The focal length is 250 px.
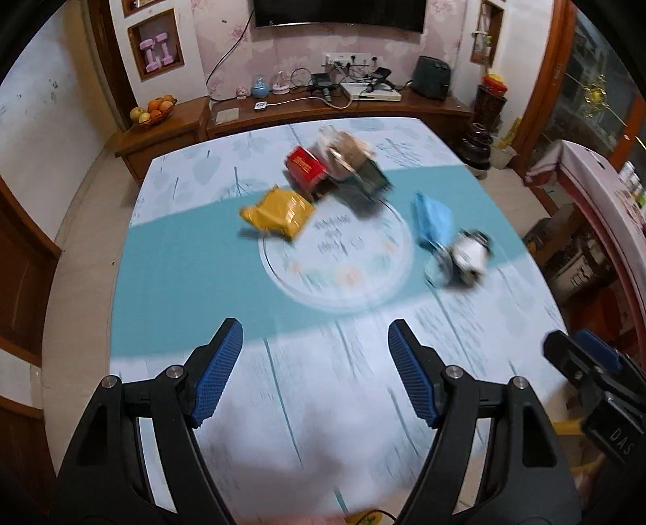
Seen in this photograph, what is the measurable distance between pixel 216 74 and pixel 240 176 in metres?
1.44

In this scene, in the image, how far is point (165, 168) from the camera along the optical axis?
0.46m

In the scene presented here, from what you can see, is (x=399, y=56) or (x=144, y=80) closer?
(x=144, y=80)

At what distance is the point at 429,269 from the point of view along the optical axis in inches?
12.47

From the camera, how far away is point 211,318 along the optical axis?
0.920 feet

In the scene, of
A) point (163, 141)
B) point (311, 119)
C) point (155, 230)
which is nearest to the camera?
point (155, 230)

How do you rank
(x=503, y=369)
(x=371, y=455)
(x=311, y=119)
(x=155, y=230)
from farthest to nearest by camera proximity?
(x=311, y=119), (x=155, y=230), (x=503, y=369), (x=371, y=455)

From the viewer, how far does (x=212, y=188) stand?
0.41 metres

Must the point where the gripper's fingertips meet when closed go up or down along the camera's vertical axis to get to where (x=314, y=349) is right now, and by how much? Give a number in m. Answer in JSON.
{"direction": "down", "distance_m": 0.073}

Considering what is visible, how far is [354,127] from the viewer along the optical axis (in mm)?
542

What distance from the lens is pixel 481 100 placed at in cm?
137.6

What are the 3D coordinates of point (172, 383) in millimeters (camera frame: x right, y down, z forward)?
(-46, 41, 61)

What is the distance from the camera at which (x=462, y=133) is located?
4.927 ft

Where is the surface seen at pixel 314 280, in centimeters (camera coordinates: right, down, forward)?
(-0.3, 3.5, 31.2)

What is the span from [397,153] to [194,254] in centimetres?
43.8

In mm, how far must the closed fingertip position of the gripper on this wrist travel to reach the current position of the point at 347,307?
167

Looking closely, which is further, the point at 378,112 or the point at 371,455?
the point at 378,112

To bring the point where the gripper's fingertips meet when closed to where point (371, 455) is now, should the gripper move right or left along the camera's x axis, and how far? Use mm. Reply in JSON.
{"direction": "right", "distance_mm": 57}

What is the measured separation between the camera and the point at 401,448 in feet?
0.63

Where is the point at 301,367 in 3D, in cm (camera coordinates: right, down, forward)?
(-1.6, 12.5, 25.0)

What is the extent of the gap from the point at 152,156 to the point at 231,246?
1.18 metres

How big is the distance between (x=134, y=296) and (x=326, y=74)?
165.9 cm

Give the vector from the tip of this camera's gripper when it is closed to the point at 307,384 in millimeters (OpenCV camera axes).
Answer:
(-10, 107, 109)

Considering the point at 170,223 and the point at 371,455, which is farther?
the point at 170,223

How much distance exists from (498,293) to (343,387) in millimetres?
257

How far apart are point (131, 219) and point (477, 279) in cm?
59.2

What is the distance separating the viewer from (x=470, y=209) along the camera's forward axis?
15.16 inches
